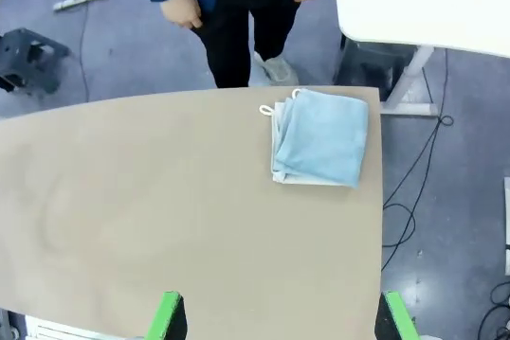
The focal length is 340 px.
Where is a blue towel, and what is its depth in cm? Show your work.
Position in the image: (320, 142)
Endpoints: (278, 129), (365, 144)
Apparent span = √((365 − 278)² + (144 − 129)²) = 88 px
Real span ≈ 18.7 cm
Distance from the camera = focal length × real span / apparent span = 340 × 18.7 / 88 = 72.2 cm
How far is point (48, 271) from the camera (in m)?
0.794
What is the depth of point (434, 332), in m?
1.513
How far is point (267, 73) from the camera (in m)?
1.612
